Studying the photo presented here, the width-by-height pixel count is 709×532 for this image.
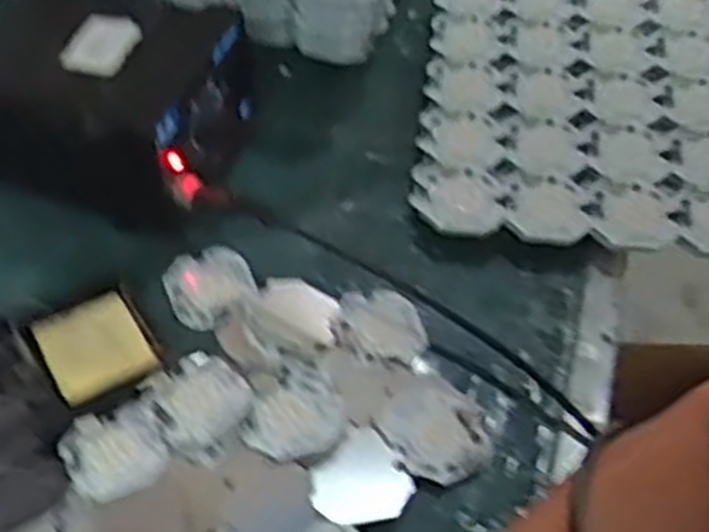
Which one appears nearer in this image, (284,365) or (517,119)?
(284,365)

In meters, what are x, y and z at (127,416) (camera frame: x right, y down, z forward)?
(-0.112, 0.074, 0.461)

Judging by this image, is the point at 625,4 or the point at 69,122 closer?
the point at 69,122

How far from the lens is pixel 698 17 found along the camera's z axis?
665 mm

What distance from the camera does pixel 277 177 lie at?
0.59 meters

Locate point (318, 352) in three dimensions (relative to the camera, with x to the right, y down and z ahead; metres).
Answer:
(-0.019, 0.045, 0.498)

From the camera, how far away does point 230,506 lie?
43.4 cm

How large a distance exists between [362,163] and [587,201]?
13.5 cm

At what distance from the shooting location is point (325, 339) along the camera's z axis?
1.656 feet

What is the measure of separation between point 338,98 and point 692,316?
1.00m

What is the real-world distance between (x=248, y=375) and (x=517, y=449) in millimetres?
140

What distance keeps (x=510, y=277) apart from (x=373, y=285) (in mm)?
78

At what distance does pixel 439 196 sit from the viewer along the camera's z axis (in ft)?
1.82

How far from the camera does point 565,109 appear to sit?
0.60m

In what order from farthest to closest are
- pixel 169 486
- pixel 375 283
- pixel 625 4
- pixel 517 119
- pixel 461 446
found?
pixel 625 4
pixel 517 119
pixel 375 283
pixel 461 446
pixel 169 486

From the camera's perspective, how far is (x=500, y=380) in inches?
19.95

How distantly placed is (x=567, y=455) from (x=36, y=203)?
0.33 meters

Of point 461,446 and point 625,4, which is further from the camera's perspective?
point 625,4

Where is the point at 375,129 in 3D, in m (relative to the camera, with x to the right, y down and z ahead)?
(0.013, -0.087, 0.609)

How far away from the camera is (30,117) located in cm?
50.5

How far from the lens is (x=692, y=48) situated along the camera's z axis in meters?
0.65

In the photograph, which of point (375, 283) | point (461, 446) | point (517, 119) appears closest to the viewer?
point (461, 446)

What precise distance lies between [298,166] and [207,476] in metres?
0.23
